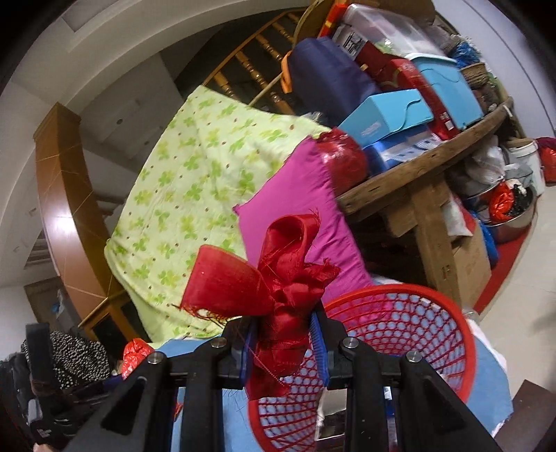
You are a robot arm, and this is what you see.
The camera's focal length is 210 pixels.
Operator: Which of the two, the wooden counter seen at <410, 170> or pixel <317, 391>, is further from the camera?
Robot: The wooden counter seen at <410, 170>
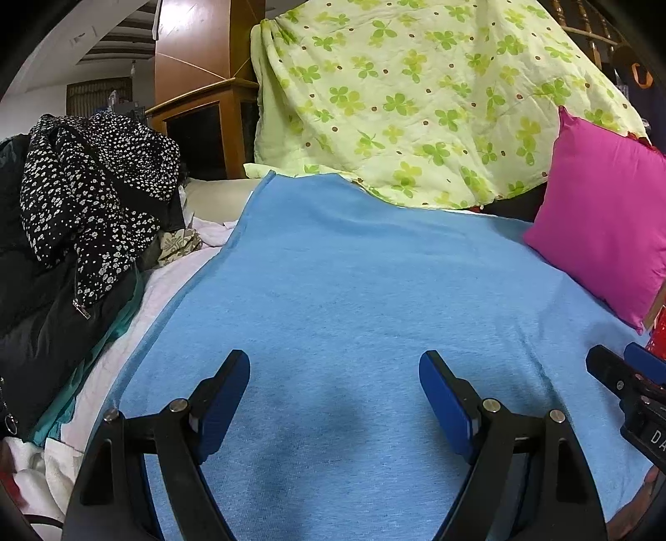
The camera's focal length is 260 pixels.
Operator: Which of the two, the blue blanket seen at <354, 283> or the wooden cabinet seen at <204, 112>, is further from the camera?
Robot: The wooden cabinet
